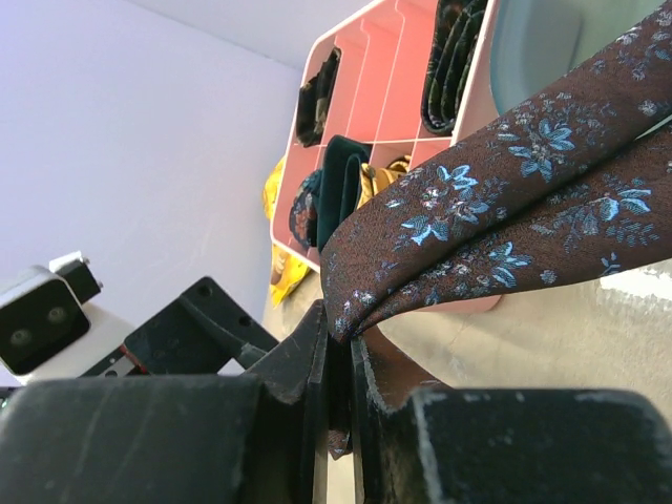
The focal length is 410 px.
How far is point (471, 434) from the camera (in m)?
0.03
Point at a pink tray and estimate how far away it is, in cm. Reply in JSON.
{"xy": [383, 41], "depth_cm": 36.7}
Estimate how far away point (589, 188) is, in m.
0.11
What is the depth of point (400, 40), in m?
0.33
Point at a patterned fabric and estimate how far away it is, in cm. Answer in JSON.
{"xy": [551, 198], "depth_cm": 11.0}
